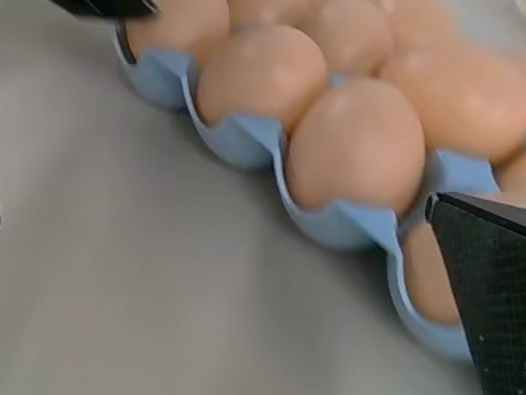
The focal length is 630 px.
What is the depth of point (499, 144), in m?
0.211
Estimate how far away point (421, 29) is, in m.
0.273
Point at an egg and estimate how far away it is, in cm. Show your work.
Location: (358, 141)
Edges: (290, 142), (425, 147)
Apparent span = √((425 - 290)² + (147 - 142)²) = 135 px
Actual span ≈ 4.2 cm
Distance = focal length × actual span / apparent span = 630 × 4.2 / 135 = 19.6 cm
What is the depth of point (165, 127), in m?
0.256
